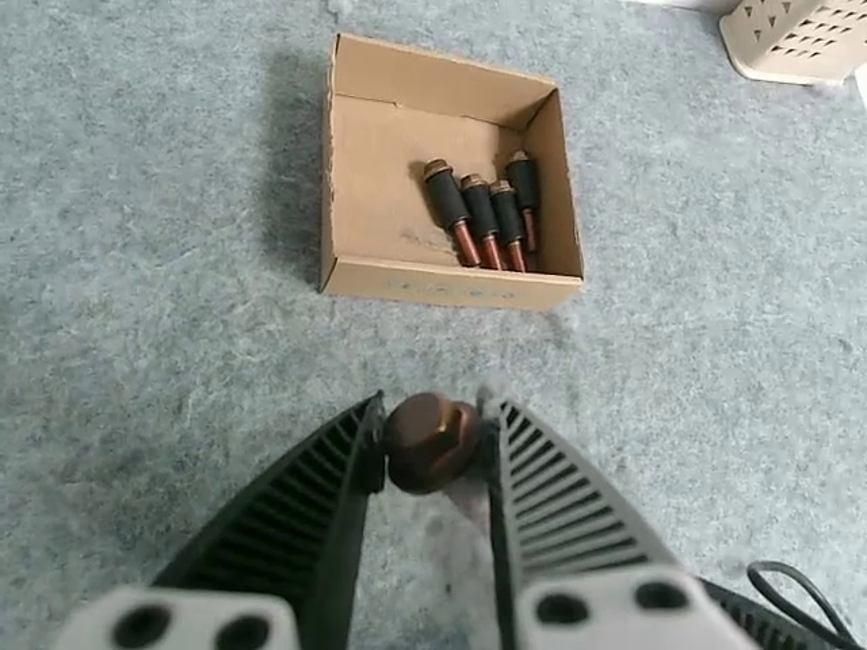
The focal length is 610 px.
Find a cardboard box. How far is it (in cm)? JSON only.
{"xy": [447, 289], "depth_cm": 36.5}
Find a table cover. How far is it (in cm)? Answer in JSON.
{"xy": [148, 337], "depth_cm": 32.7}
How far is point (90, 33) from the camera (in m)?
0.374
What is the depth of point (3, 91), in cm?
34.5
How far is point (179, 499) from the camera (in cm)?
30.7
